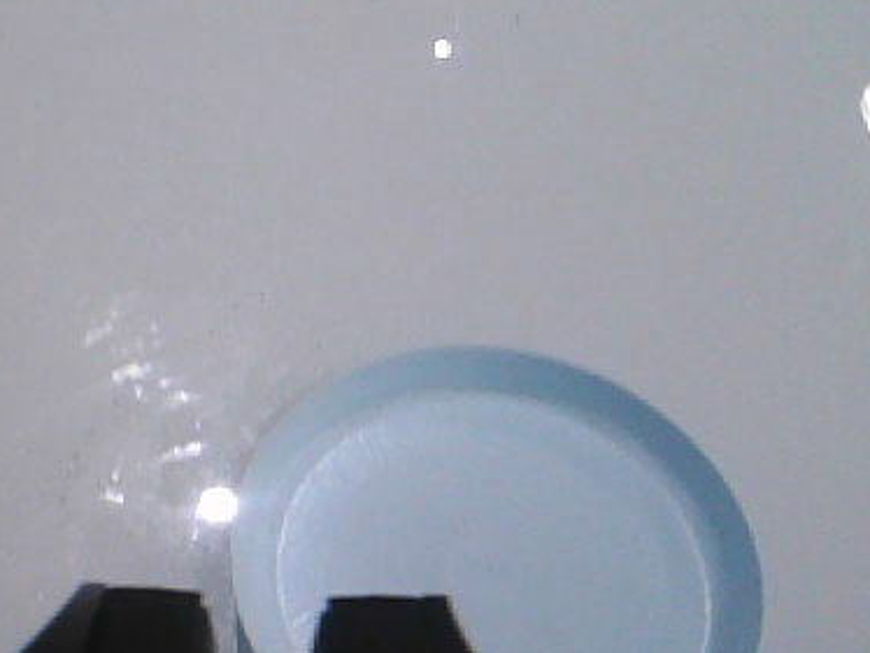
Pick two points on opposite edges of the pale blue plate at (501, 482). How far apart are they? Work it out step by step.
Actual size: about 19.1 cm
Edge pixels: (242, 483), (759, 629)
Size in pixels = sqrt((759 - 242)^2 + (629 - 483)^2) = 537 px
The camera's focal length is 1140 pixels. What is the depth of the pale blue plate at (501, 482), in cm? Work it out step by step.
Depth = focal length * actual size / size in pixels = 1140 * 19.1 / 537 = 40.5 cm
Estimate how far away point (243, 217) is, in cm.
52.3
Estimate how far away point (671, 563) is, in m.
0.420
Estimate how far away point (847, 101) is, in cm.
56.6
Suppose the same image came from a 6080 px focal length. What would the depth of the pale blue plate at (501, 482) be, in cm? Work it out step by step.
Depth = focal length * actual size / size in pixels = 6080 * 19.1 / 537 = 216.3 cm
